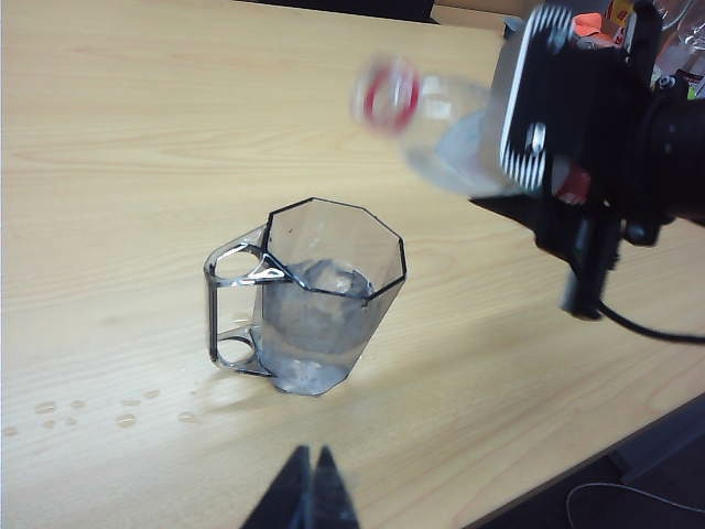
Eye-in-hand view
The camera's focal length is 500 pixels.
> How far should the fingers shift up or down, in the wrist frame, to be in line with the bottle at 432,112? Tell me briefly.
Around 22 millimetres up, I think.
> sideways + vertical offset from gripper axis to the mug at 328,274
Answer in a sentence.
Move the gripper 15 millimetres left and 84 millimetres down.
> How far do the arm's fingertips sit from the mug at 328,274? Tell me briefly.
About 235 millimetres from the mug at 328,274.
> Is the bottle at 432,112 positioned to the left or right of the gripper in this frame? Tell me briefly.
Right!
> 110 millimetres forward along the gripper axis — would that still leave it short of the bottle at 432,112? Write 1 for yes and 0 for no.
1
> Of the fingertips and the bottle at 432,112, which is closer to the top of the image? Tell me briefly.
The bottle at 432,112 is nearer the top of the image than the fingertips.
